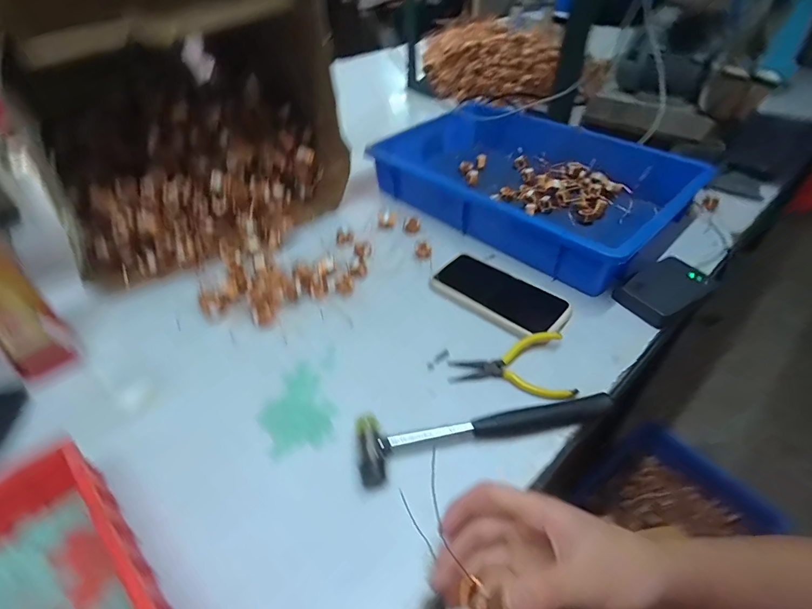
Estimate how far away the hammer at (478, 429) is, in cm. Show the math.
Opposite edges: (356, 431), (612, 405)
Physical span across the line of sight ≈ 23.9 cm
Apparent span = √((612 - 356)² + (431 - 405)²) = 257 px
Focal length ≈ 400 px
Distance from the camera = focal length · physical span / apparent span = 400 · 23.9 / 257 = 37.2 cm
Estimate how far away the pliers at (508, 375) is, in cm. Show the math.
Opposite edges: (449, 366), (561, 334)
Physical span across the line of sight ≈ 12.1 cm
Apparent span = √((561 - 449)² + (366 - 334)²) = 116 px
Distance from the camera = focal length · physical span / apparent span = 400 · 12.1 / 116 = 41.7 cm
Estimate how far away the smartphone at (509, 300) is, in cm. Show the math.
Opposite edges: (438, 271), (563, 328)
Physical span across the line of sight ≈ 17.0 cm
Apparent span = √((563 - 438)² + (328 - 271)²) = 137 px
Distance from the camera = focal length · physical span / apparent span = 400 · 17.0 / 137 = 49.6 cm
